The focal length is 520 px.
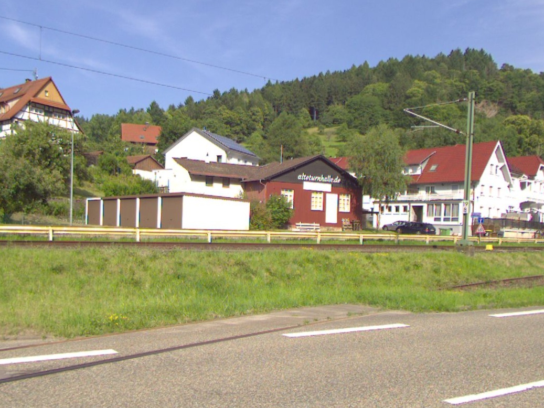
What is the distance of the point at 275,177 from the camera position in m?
54.1

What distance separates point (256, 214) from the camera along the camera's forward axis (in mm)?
37913

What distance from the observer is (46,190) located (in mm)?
27681

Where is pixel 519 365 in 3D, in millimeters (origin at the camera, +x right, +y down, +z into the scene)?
(3192, 2036, 7127)

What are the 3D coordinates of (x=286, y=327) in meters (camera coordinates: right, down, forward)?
(0.24, 2.09, 9.08)

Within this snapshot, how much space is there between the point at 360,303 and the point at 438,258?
11246 millimetres

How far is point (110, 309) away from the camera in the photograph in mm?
8757

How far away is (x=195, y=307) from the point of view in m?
9.96

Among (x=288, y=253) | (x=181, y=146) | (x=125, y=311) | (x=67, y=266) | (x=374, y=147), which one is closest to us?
(x=125, y=311)

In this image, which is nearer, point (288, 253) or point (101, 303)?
point (101, 303)

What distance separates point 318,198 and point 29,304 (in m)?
49.3

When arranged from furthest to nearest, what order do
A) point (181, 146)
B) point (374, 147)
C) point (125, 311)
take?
point (181, 146)
point (374, 147)
point (125, 311)

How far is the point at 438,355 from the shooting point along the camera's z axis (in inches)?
292

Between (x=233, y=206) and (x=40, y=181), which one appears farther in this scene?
(x=233, y=206)

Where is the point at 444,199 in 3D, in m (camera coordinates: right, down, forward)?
(20.60, -0.49, 66.27)

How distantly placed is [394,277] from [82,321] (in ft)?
42.2

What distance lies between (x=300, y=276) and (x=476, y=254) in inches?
599

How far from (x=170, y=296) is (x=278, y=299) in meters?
2.58

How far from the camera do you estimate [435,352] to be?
25.1 ft

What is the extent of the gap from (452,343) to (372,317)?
8.22 ft

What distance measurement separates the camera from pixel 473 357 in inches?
289

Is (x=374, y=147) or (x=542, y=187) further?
(x=542, y=187)

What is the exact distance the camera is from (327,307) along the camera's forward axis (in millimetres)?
11982
